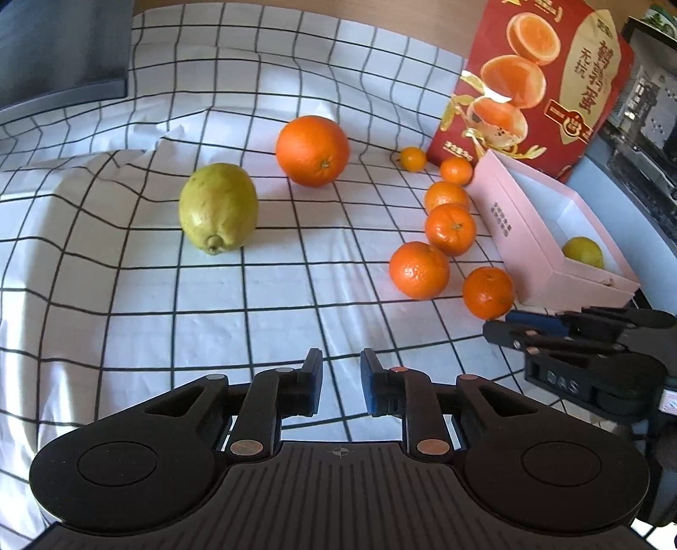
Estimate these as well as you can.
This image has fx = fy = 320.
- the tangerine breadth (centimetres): 4
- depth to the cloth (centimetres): 17
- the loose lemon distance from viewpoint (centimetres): 18
